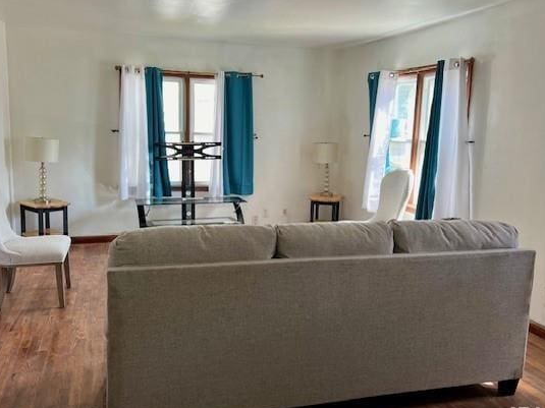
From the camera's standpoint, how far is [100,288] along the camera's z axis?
4.24 metres

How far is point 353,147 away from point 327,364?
165 inches

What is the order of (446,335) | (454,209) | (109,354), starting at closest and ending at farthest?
(109,354)
(446,335)
(454,209)

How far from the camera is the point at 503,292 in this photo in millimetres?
2532

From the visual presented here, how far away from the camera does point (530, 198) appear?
3636 millimetres

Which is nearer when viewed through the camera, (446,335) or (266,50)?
(446,335)

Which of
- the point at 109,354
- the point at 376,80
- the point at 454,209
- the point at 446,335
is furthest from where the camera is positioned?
the point at 376,80

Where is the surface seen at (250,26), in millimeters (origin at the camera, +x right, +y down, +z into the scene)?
(-218, -1720, 4871)

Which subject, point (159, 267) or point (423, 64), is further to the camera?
point (423, 64)

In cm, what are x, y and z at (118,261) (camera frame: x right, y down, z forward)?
(-64, 24, 209)

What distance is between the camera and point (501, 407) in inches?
102

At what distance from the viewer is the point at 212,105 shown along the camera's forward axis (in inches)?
237

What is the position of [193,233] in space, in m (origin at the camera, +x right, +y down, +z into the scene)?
(-0.35, 0.13, 2.22)

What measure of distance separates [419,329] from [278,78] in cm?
446

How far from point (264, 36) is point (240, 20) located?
2.90 feet

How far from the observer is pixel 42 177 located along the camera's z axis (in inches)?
204

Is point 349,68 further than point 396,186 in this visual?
Yes

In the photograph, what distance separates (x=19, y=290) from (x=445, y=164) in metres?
3.69

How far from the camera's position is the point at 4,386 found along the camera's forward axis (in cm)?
265

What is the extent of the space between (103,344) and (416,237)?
2.04 m

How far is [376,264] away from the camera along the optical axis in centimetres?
232

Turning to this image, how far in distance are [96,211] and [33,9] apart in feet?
7.54

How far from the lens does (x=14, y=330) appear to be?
3.36 meters
